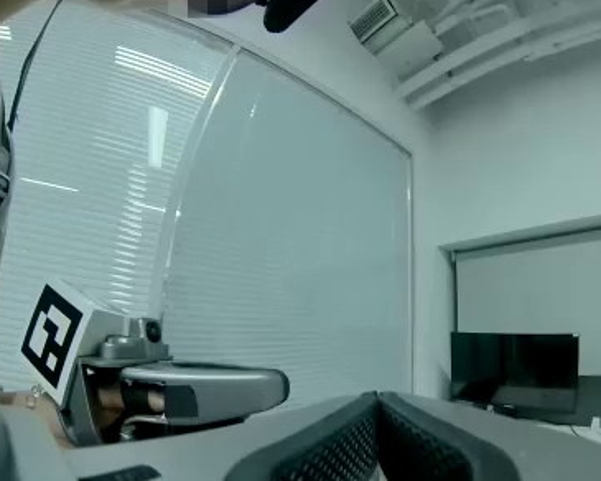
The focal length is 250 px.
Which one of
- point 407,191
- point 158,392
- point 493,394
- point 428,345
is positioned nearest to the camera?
point 158,392

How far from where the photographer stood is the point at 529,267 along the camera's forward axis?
42.51 inches

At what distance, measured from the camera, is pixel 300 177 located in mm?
1139

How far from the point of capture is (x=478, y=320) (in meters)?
1.31

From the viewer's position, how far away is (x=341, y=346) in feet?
3.50

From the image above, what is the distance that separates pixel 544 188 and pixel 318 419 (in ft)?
5.50

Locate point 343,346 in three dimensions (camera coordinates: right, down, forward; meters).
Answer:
(0.179, 0.485, 1.071)

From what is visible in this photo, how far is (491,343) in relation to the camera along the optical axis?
932mm

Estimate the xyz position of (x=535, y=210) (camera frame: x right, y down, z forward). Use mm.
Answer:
(1297, -216, 1010)

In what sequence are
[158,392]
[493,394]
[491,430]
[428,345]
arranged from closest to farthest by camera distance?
[491,430], [158,392], [493,394], [428,345]

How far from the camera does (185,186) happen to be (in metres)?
0.90

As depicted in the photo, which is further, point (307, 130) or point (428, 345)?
point (428, 345)

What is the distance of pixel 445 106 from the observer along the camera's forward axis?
70.19 inches

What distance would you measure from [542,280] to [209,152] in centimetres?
180.8

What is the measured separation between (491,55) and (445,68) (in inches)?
12.96

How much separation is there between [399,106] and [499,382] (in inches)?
76.00

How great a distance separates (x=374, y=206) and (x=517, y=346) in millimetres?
1055

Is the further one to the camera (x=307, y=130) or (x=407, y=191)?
(x=407, y=191)

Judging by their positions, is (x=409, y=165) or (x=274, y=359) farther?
(x=409, y=165)

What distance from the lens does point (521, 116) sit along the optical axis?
3.885ft

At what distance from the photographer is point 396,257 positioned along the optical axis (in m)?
1.35

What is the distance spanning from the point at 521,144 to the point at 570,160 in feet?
1.15

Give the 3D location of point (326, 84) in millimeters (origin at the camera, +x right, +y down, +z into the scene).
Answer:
(108, -884, 1331)
